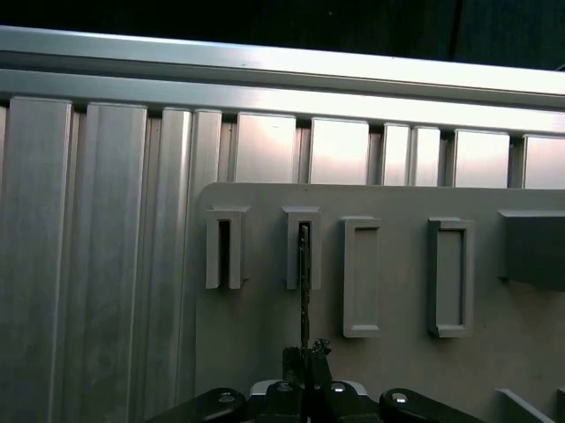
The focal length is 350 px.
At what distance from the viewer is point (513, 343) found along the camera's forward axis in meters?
0.19

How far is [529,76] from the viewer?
0.629 feet

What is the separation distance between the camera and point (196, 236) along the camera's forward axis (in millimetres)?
181

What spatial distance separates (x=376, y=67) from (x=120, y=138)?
14.0cm

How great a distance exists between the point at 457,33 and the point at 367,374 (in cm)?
114.8

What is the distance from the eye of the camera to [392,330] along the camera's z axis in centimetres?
18.4

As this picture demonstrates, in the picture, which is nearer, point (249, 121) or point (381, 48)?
point (249, 121)

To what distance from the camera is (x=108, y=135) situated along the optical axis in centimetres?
18.0

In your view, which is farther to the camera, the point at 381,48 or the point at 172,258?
the point at 381,48

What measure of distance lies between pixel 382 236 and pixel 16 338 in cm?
19.7

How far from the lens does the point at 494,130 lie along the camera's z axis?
7.54 inches

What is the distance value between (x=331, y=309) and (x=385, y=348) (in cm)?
3.6

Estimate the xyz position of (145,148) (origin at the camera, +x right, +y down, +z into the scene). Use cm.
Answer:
(-7.1, -3.5, 18.2)

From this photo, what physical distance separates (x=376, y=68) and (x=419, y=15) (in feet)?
3.39

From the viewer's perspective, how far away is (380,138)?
0.19 meters

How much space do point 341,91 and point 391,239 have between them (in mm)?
83

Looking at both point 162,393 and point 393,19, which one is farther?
point 393,19

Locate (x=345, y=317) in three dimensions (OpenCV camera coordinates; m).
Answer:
(0.032, 0.050, 0.172)

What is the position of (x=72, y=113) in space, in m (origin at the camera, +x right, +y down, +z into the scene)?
(-0.109, -0.054, 0.181)

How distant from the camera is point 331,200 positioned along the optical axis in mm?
181

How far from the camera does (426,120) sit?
189mm
